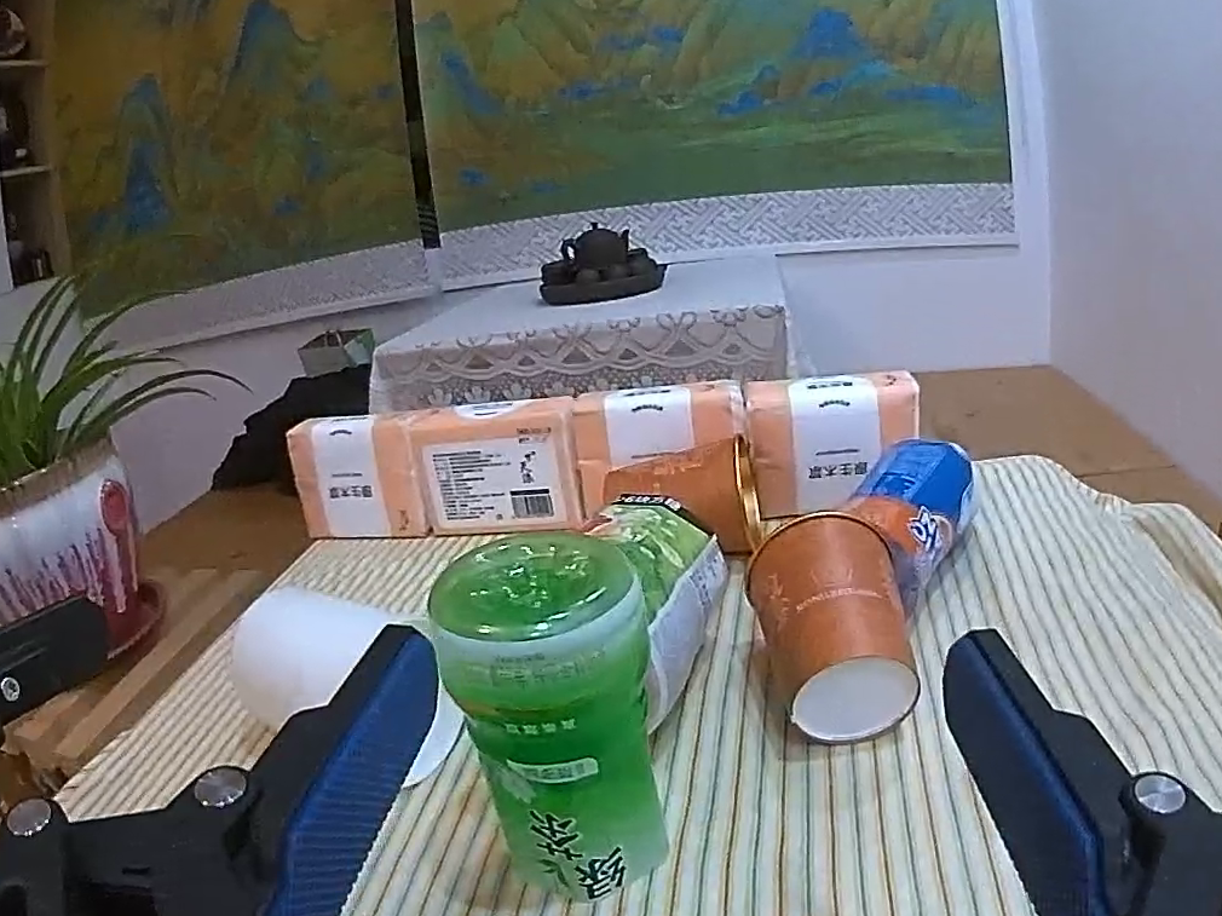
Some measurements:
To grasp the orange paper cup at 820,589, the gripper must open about 5.7 centimetres.
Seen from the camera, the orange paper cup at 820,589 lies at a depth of 29.7 centimetres.
